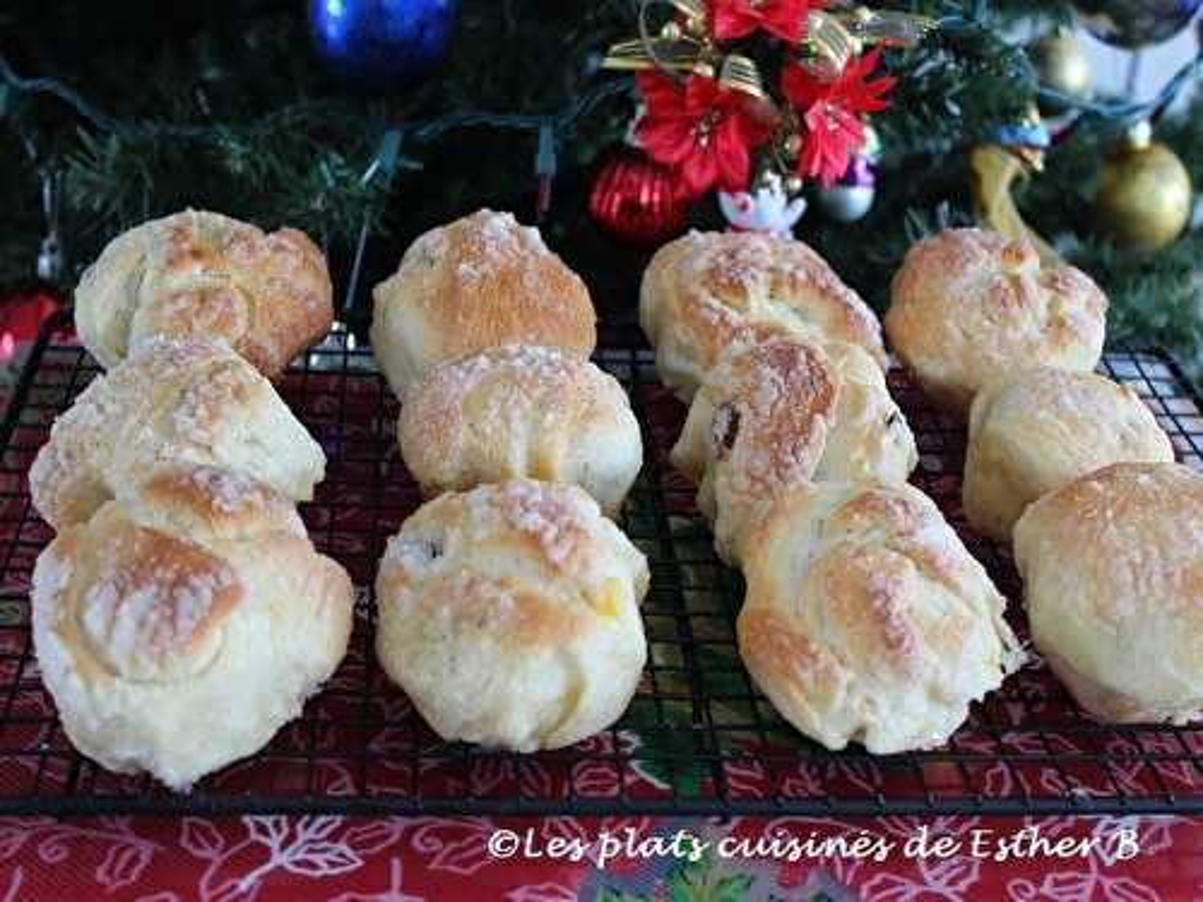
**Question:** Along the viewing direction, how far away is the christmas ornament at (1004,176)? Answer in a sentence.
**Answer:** It's roughly 37.8 inches from the lens.

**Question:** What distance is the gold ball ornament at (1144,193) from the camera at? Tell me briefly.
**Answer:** Depth: 38.6 inches.

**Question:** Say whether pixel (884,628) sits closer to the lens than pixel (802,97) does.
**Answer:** yes

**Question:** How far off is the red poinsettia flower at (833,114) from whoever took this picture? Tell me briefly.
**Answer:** Approximately 32.4 inches.

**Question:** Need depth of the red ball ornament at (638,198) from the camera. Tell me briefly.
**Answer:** Depth: 35.3 inches.

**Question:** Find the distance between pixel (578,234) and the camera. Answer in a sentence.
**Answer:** The depth is 39.2 inches.

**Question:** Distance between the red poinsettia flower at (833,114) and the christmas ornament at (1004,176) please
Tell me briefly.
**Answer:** Best guess: 6.5 inches.

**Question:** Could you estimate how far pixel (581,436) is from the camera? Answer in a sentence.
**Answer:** The camera is 28.1 inches from pixel (581,436).

